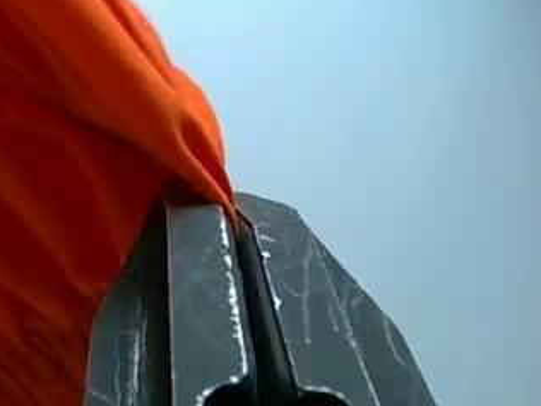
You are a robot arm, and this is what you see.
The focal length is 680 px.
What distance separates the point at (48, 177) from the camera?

Approx. 9.5 cm.

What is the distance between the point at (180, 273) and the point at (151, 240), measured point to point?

Approx. 0.7 cm.

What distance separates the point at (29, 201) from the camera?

Approx. 9.8 cm.

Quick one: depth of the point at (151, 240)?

Approx. 7.4 cm.

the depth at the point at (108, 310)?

Approx. 6.7 cm.

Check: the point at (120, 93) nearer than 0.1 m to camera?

Yes.

